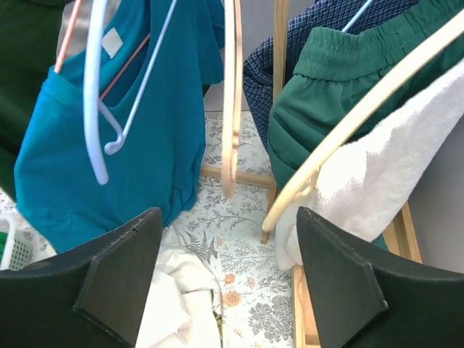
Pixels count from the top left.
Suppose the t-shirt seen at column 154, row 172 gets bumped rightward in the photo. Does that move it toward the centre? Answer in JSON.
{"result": "yes"}

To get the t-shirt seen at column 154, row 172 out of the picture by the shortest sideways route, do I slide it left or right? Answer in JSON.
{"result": "left"}

